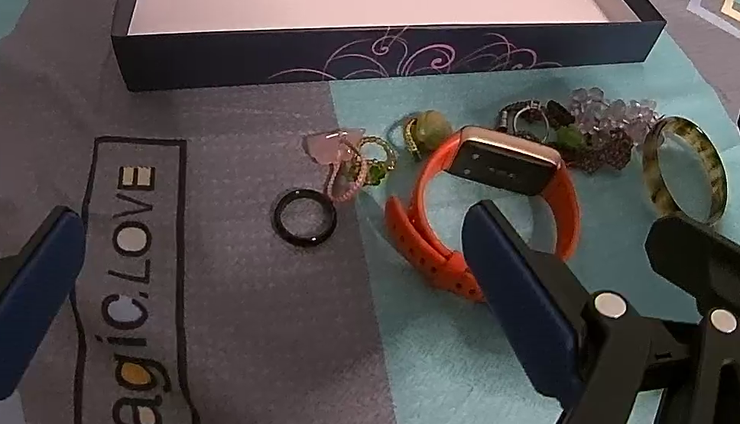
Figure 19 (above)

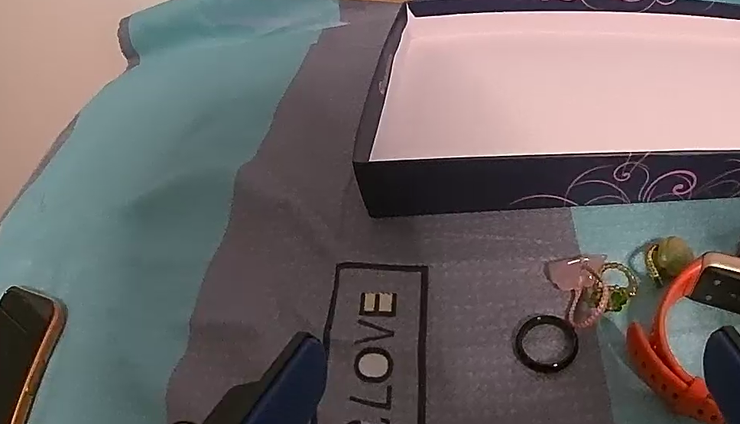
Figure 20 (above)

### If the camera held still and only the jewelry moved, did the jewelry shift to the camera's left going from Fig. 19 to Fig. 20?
no

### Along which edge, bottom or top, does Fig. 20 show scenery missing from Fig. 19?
top

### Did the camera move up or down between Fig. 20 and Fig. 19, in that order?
down

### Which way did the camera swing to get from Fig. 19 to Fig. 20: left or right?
left

